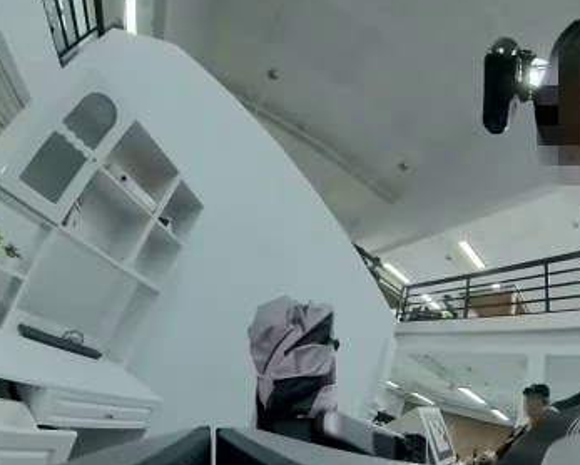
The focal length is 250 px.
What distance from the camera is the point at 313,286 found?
6.396 ft

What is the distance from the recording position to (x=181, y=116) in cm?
189.7

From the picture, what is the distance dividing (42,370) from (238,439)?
35.61 inches

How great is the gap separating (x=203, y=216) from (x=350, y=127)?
4.805m

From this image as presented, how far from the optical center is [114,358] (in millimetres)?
1036

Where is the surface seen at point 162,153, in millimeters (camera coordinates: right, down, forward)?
(-624, -446, 1231)

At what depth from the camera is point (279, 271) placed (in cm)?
181.3

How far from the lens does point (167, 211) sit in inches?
58.25

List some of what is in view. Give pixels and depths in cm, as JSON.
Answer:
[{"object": "umbrella", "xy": [295, 360], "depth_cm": 18.9}]

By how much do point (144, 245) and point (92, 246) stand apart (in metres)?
0.515

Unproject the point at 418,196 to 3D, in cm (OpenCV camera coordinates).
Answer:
(303.7, -92.8, 625.8)

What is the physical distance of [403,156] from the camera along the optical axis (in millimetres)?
5649

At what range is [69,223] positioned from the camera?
0.822 m

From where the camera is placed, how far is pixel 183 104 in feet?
6.460

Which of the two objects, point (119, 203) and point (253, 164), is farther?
point (253, 164)

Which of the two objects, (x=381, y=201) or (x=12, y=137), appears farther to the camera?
(x=381, y=201)

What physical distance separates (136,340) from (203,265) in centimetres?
60.9

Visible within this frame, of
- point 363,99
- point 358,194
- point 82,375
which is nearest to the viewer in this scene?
point 82,375
